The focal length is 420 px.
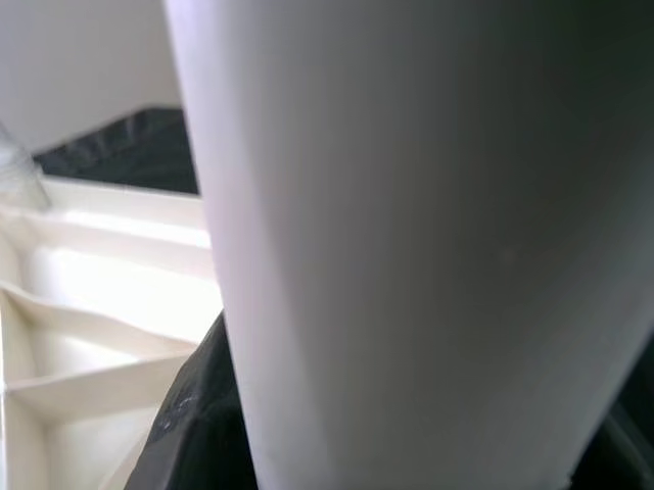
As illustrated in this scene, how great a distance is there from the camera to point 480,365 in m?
0.052

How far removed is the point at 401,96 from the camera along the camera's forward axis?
42mm

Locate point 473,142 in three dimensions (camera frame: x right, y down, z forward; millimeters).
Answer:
(15, -10, 42)

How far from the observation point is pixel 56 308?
0.254 meters

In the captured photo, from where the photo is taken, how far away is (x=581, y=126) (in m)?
0.042

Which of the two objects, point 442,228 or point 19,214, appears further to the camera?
point 19,214

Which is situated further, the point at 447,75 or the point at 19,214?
the point at 19,214

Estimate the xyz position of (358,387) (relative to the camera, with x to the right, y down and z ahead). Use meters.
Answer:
(0.004, 0.020, 0.055)

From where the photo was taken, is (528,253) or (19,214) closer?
(528,253)

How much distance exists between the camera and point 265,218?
0.051 meters

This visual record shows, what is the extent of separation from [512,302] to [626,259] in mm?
14

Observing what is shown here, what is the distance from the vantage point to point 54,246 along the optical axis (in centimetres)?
34.3

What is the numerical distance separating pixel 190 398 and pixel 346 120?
0.048 m

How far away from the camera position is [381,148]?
44mm

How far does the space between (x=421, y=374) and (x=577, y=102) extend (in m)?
0.035

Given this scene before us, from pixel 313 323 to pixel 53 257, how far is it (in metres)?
0.353

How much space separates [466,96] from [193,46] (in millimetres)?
32

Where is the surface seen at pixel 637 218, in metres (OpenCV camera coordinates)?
(0.035, -0.002, 0.046)

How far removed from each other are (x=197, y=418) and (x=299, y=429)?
0.015 m

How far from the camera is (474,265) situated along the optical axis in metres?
0.047

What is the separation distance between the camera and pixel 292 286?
0.052 m
